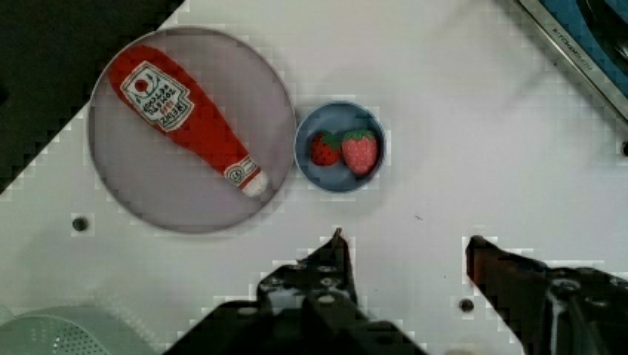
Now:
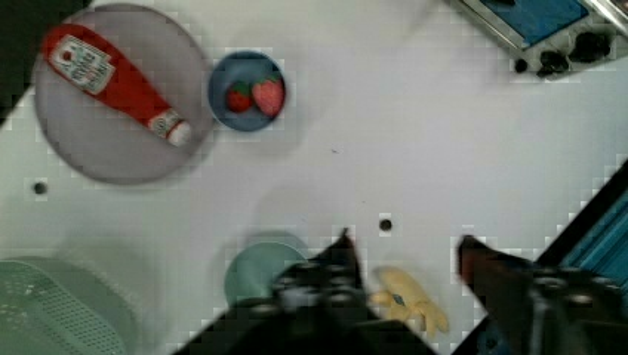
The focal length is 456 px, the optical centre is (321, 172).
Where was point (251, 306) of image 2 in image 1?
on the gripper
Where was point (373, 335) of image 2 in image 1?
on the gripper
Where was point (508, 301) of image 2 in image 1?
on the gripper
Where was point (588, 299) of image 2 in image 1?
on the gripper
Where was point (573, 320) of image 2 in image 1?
on the gripper
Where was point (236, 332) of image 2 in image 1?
on the gripper
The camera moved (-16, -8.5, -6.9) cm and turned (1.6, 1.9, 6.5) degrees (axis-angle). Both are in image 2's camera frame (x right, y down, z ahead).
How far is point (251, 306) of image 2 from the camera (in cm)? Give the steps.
Same point in image 1: it moves with the camera, so can't triangulate
Depth by eye: about 10.5 cm
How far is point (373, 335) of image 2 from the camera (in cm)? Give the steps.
Same point in image 1: it moves with the camera, so can't triangulate
Depth by eye: about 8.3 cm
